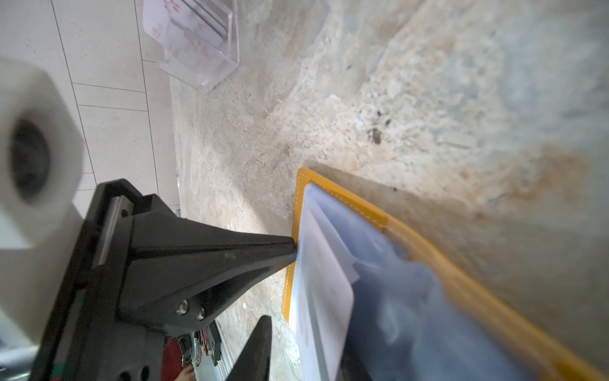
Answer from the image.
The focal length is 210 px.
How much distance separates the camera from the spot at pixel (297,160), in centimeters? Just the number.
12.3
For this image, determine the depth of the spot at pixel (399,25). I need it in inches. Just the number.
2.7
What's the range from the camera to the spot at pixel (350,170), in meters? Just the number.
0.093
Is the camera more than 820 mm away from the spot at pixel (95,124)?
No
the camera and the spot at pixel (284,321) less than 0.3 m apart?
Yes
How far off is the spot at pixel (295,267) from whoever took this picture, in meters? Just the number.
0.125
